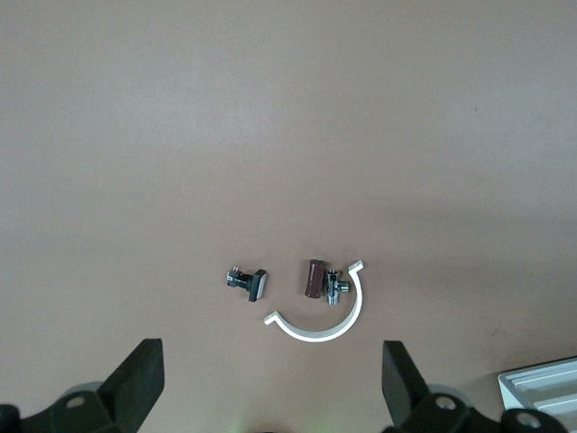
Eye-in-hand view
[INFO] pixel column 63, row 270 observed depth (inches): 27.0
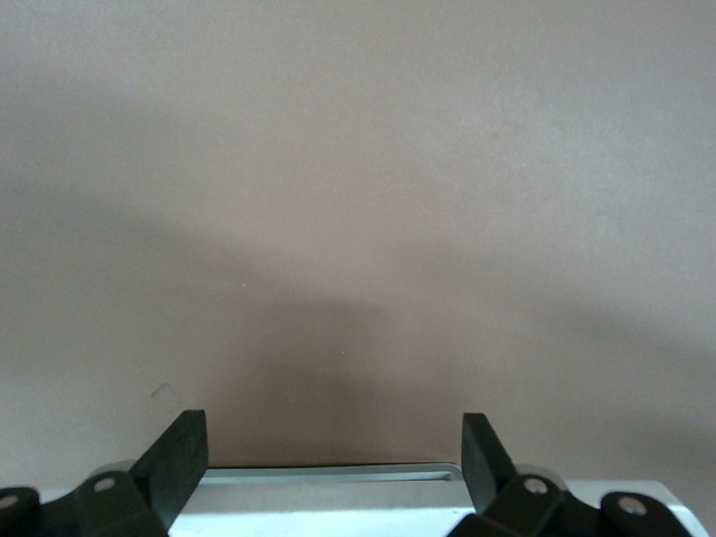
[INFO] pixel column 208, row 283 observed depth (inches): 13.2
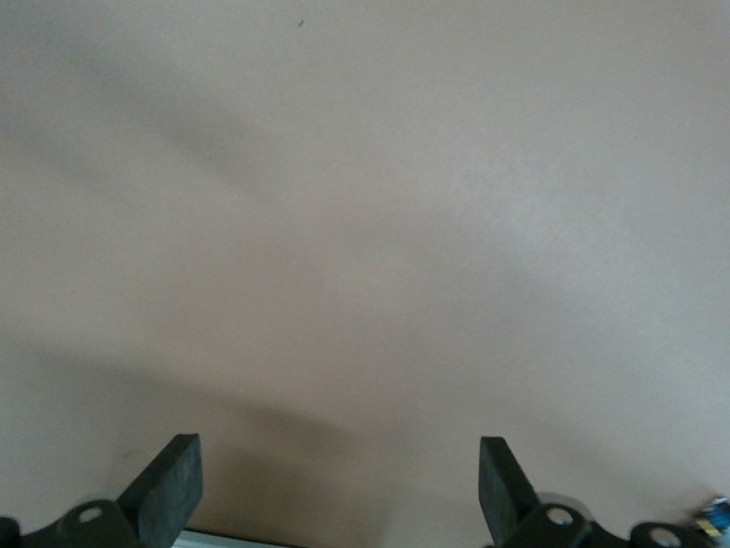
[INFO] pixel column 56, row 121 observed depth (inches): 12.4
